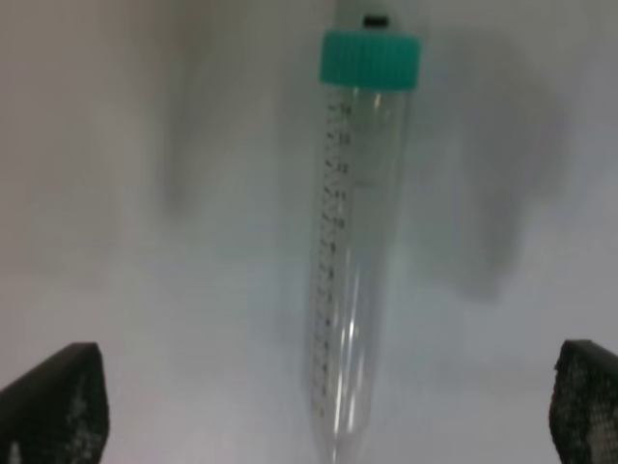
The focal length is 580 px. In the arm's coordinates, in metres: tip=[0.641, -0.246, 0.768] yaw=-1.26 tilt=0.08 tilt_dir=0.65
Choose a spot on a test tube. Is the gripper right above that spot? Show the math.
Test tube: at (358, 261)
Spot straight below the gripper: (327, 309)
Error right in the image ≈ 0.008 m
Error up in the image ≈ 0.013 m
Image right, in the arm's axes = (cos(yaw), sin(yaw)) = (cos(-1.26), sin(-1.26)) = (0.306, -0.952)
Image up, in the arm's axes = (-sin(yaw), cos(yaw)) = (0.952, 0.306)
Move = error right * image right + error up * image up = 0.008 * (0.306, -0.952) + 0.013 * (0.952, 0.306) = (0.015, -0.004) m
Target = tip + move = (0.641, -0.246) + (0.015, -0.004) = (0.656, -0.250) m
Distance to move = sqrt(0.015^2 + (-0.004)^2) = 0.016 m
Lined up (within 0.02 m)? 0.016 < 0.02, so yes
